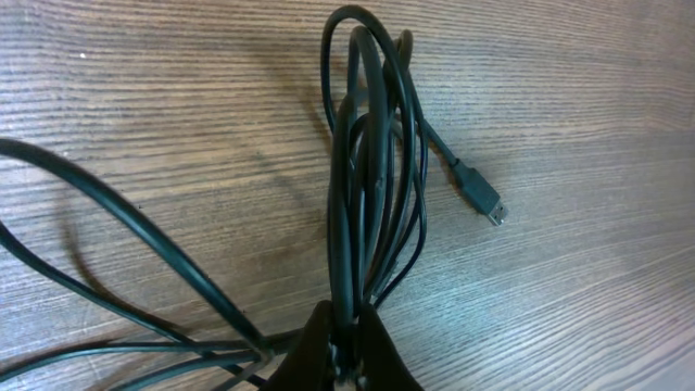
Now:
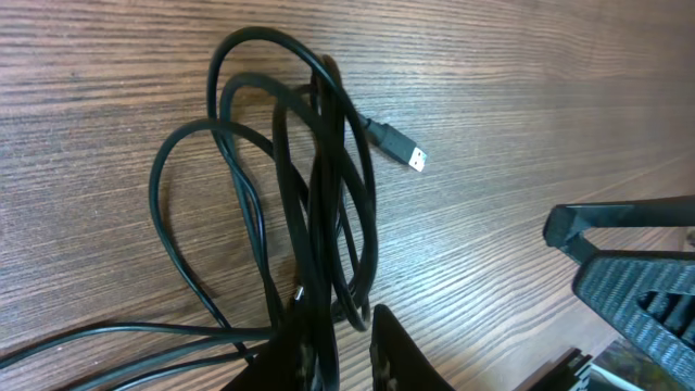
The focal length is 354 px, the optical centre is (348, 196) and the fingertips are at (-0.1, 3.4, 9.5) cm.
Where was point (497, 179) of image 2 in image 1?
[595, 233]
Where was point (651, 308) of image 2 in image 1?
out of view
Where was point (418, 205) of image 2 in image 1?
[519, 260]
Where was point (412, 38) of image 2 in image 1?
[522, 104]
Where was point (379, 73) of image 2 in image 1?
[492, 137]
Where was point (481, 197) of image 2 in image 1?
[578, 250]
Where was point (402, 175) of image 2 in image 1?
[506, 231]
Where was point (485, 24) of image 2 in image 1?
[590, 85]
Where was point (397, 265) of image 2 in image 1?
[497, 318]
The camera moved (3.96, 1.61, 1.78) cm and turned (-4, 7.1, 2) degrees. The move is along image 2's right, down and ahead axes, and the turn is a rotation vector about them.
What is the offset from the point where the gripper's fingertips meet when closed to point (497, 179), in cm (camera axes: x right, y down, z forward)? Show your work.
Match in image 1: (595, 233)
Lens distortion: small
Without the rotation = (595, 233) rotated by (4, -7.1, -2) degrees = (535, 199)
Shift in x = 535 − 497 = 38 px
Pixels from centre = 535 − 348 = 187 px
Depth = (focal length × move right − pixels from centre × move ahead) / shift = (354 × 3.96 − 187 × 1.78) / 38 = (1401.84 − 332.86) / 38 = 1068.98 / 38 = 28.1 cm
Right of the camera = (x − centre x) × depth / focal length = (497 − 348) × 28.1 / 354 = 11.8 cm
Down from the camera = (y − centre y) × depth / focal length = (179 − 196) × 28.1 / 354 = -1.3 cm
From the fingertips = (right, down, depth) − fingertips = (11.8, -1.3, 28.1) − (-0.1, 3.4, 9.5) = (11.9, -4.7, 18.6) cm
If I closed now, would that point be between the fingertips? no
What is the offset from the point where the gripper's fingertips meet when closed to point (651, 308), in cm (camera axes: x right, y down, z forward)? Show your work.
Match in image 1: out of view, so can't triangulate
Depth ≈ 10.0 cm
Right of the camera = (x − centre x) × depth / focal length = (651 − 348) × 10.0 / 354 = 8.6 cm
Down from the camera = (y − centre y) × depth / focal length = (308 − 196) × 10.0 / 354 = 3.2 cm
From the fingertips = (right, down, depth) − fingertips = (8.6, 3.2, 10.0) − (-0.1, 3.4, 9.5) = (8.7, -0.2, 0.5) cm
If I closed now, would that point be between the fingertips? no
